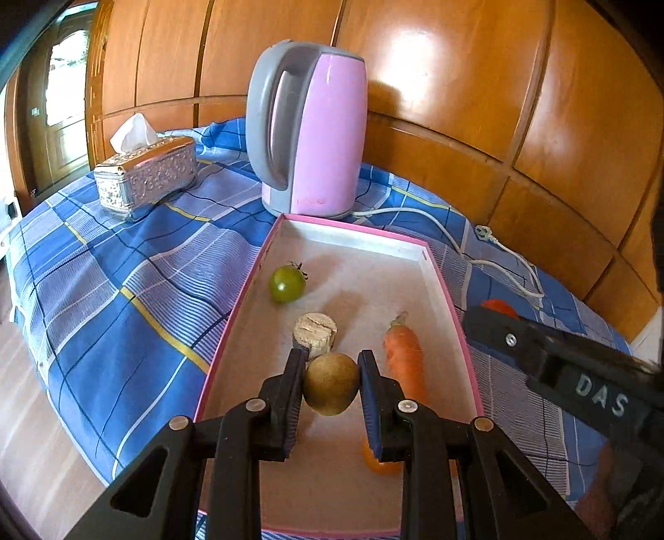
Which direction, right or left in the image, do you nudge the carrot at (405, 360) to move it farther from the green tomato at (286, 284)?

right

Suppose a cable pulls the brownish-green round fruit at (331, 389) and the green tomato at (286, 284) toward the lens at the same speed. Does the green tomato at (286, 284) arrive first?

no

